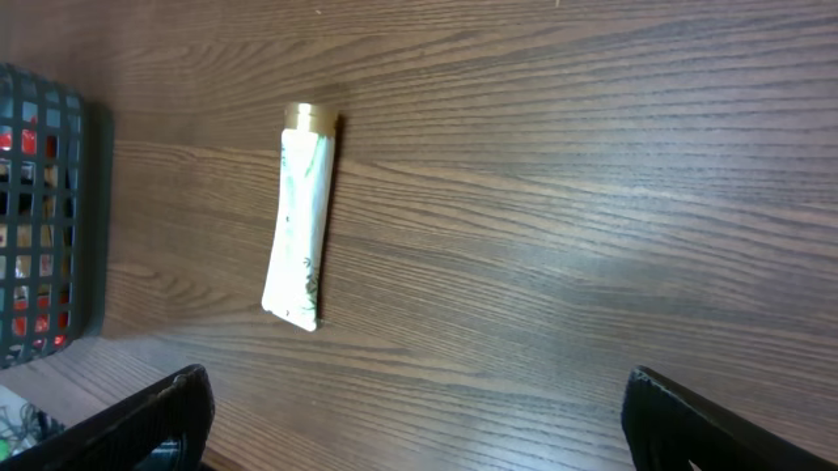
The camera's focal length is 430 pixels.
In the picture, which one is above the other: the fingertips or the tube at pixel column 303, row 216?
the tube at pixel column 303, row 216
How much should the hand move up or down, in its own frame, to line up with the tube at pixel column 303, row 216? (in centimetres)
down: 7.8 cm
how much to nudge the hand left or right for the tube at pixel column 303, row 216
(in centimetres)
left: 10.6 cm
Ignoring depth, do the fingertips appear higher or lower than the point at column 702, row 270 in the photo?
lower
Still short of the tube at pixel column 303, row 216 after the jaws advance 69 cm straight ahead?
no
